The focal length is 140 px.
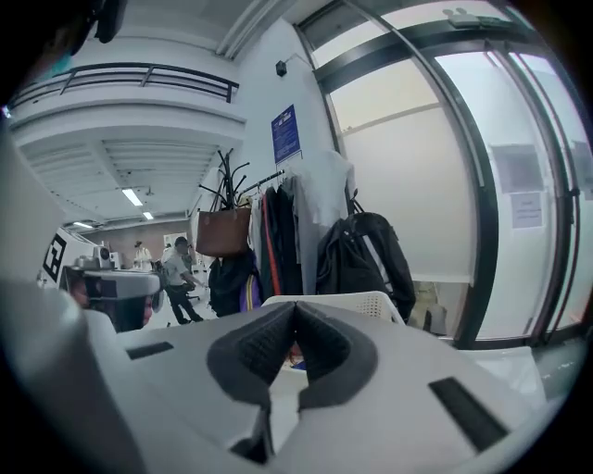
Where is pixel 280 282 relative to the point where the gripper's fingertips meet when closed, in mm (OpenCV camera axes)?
(-71, 203, 621)

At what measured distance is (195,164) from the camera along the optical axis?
220.3cm

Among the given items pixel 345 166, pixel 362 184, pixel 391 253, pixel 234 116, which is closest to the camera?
pixel 391 253

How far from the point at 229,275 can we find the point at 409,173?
133.1 cm

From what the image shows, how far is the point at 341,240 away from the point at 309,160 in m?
0.515

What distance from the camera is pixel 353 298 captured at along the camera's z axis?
37.4 cm

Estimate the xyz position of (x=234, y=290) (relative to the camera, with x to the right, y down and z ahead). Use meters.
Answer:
(-0.360, 0.331, 0.773)

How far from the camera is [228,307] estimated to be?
2.675 feet

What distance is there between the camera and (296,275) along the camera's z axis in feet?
2.274

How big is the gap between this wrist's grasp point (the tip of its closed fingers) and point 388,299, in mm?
340

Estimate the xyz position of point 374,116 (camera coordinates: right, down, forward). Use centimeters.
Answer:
(63.8, -95.2, 82.3)

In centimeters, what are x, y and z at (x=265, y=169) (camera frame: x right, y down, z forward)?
(-27.8, -62.2, 124.4)

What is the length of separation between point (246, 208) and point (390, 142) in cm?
112.0

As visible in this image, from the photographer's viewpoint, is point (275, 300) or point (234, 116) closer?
point (275, 300)

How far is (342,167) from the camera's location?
625 millimetres

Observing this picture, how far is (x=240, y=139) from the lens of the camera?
4.975ft

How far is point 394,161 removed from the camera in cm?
81.0

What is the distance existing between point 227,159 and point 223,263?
0.725 metres

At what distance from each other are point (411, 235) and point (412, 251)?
0.113 m

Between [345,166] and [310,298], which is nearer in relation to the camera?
[310,298]

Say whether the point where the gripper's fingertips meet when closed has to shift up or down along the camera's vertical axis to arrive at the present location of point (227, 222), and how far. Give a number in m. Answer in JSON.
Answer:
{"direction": "up", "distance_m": 0.128}

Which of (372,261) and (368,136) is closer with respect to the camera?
(372,261)

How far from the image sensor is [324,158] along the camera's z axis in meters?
0.685

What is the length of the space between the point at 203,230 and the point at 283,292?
0.605m

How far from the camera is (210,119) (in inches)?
48.25

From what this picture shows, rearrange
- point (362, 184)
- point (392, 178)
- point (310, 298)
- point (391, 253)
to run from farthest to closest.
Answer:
point (362, 184) → point (392, 178) → point (391, 253) → point (310, 298)

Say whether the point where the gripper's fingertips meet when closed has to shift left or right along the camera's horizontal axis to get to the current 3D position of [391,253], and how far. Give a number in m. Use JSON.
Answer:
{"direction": "right", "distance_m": 0.399}
